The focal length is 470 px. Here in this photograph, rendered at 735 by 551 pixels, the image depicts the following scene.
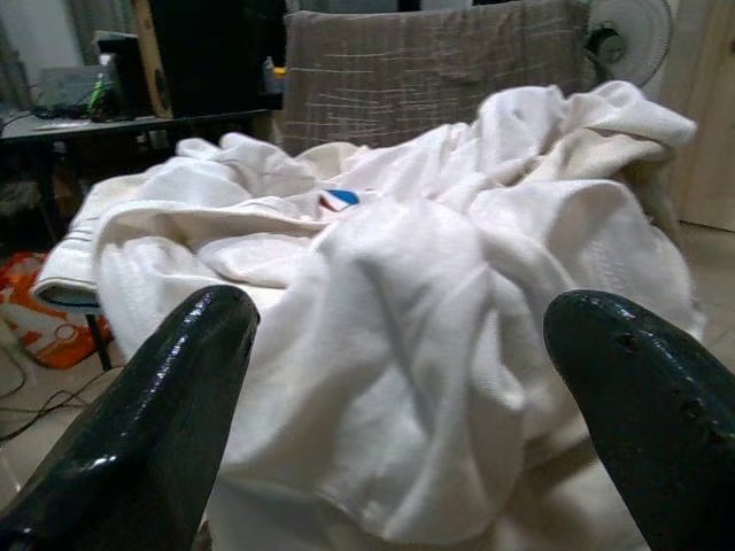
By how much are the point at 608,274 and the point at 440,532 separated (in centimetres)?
9.8

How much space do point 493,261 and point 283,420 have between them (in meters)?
0.086

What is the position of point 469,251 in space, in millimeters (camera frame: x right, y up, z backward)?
(29, 6, -132)

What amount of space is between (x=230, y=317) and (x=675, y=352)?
7.6 centimetres

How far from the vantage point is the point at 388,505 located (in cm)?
15.0

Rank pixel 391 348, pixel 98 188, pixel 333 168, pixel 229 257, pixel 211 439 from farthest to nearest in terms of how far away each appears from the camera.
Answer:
pixel 333 168 → pixel 98 188 → pixel 229 257 → pixel 391 348 → pixel 211 439

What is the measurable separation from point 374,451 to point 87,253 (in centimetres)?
15.4

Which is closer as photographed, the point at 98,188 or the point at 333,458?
the point at 333,458

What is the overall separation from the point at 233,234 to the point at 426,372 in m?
0.163

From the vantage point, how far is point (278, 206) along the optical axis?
286 mm

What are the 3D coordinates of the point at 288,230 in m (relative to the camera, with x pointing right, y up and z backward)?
(-0.047, 0.025, -0.278)

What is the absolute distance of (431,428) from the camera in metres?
0.138

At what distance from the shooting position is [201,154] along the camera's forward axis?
0.308 metres

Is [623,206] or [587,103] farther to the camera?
[587,103]

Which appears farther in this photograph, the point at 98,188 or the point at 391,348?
the point at 98,188

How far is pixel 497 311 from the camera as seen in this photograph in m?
0.130

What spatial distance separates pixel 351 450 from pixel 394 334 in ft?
0.144

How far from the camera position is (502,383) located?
0.416ft

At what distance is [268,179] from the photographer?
1.028 ft

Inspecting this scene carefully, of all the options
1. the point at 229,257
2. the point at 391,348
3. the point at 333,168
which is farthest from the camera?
the point at 333,168

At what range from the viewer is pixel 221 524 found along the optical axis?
0.272 metres

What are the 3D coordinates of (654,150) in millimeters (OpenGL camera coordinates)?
(156, 65, -251)

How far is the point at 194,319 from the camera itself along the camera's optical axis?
0.081m
